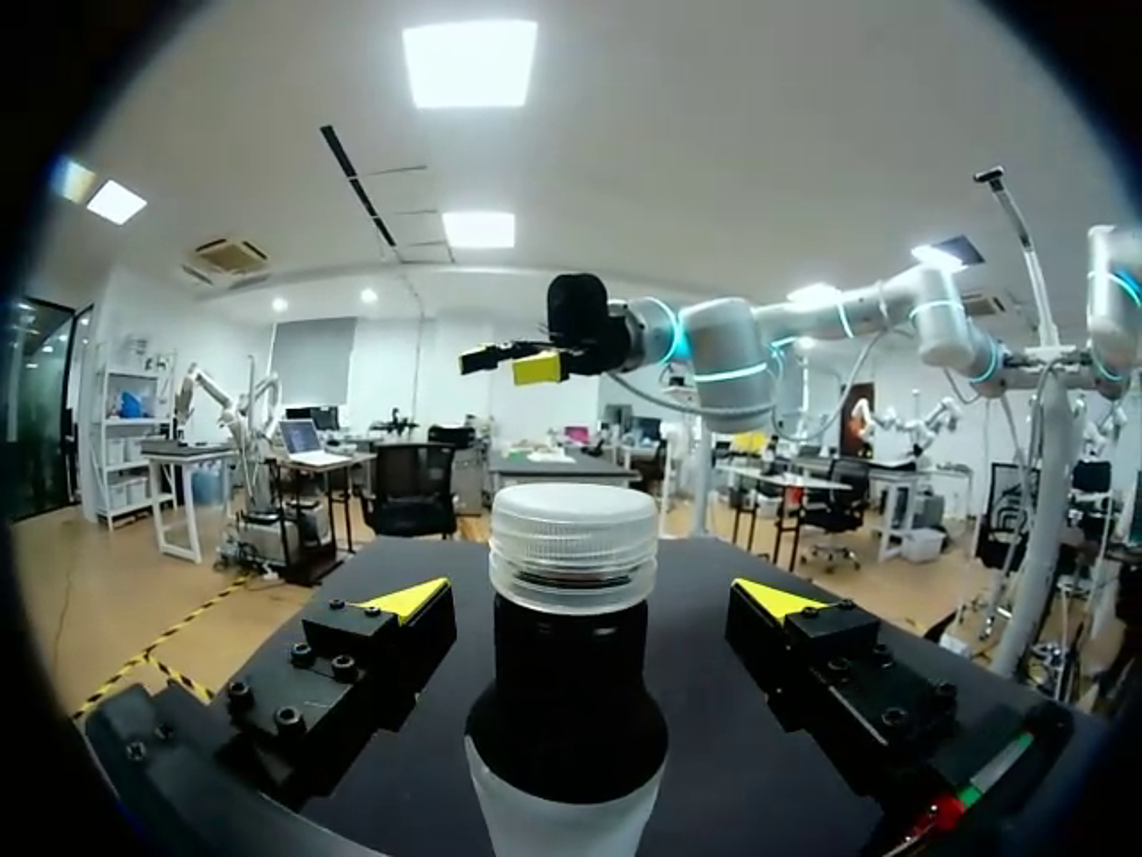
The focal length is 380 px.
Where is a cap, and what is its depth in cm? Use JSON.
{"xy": [571, 538], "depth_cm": 6.8}
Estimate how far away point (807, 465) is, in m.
3.23
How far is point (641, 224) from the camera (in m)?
2.13
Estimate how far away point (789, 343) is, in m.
0.64
